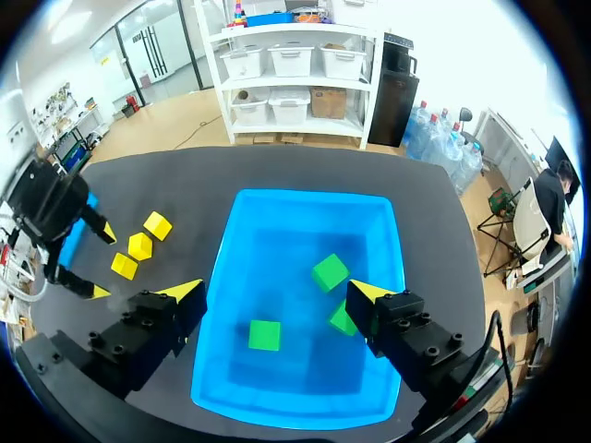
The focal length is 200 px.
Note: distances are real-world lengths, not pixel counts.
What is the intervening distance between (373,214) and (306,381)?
0.204 m

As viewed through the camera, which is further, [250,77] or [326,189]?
[250,77]

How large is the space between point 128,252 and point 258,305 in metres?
0.214

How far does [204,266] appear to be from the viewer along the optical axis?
0.242 m

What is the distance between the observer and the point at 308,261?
0.763ft

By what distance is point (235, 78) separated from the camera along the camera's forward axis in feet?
3.718

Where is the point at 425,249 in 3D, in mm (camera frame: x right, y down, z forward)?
(207, 50, 229)

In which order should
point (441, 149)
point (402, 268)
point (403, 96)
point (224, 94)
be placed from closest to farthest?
1. point (402, 268)
2. point (441, 149)
3. point (403, 96)
4. point (224, 94)

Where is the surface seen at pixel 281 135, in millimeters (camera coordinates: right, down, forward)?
(-22, -673, 1545)

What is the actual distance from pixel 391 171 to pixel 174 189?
407 mm

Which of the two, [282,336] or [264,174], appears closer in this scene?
[282,336]

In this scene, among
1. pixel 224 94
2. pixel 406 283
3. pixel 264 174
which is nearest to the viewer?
pixel 406 283

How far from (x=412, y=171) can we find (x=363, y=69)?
127.6 centimetres

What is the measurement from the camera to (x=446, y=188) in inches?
11.32

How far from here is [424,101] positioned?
1.134 m

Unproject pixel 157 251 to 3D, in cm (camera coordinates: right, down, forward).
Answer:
(-19.8, 5.7, 25.7)

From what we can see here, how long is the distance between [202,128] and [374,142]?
1.690 meters

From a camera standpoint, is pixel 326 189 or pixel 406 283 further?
pixel 326 189

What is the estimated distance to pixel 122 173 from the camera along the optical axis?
0.388m

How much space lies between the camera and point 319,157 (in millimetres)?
342

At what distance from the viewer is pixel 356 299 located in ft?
0.288

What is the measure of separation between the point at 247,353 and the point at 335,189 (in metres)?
0.261

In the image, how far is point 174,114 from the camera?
2157 millimetres
